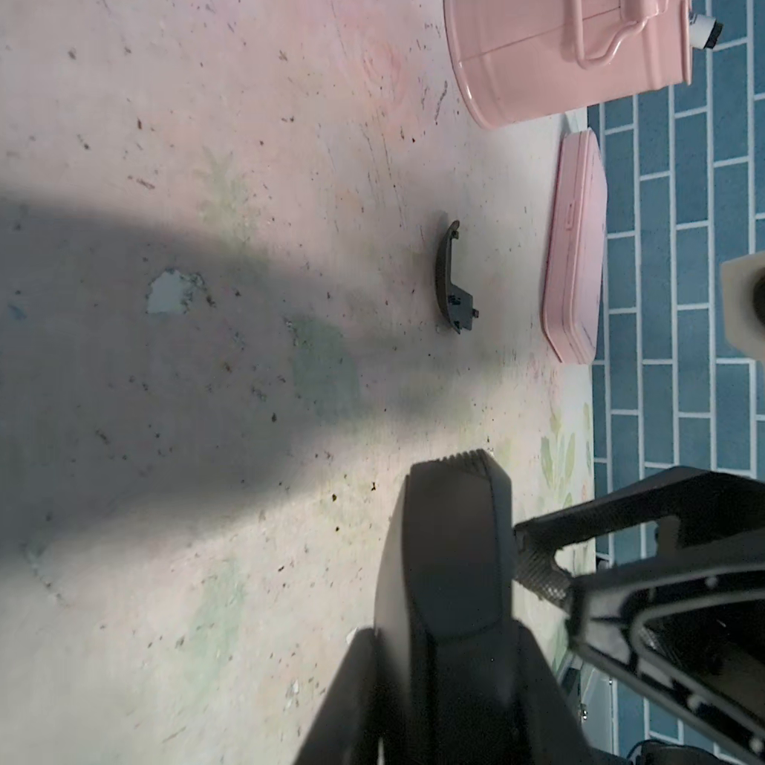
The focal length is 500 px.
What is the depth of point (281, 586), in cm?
16.0
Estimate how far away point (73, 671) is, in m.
0.107
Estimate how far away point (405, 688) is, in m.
0.067
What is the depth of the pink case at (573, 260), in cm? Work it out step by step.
True size ≈ 19.6 cm
Opposite edges: (566, 362), (584, 130)
Apparent size = √((584 − 566)² + (362 − 130)²) = 233 px
Depth = focal length × true size / apparent size = 500 × 19.6 / 233 = 42.1 cm
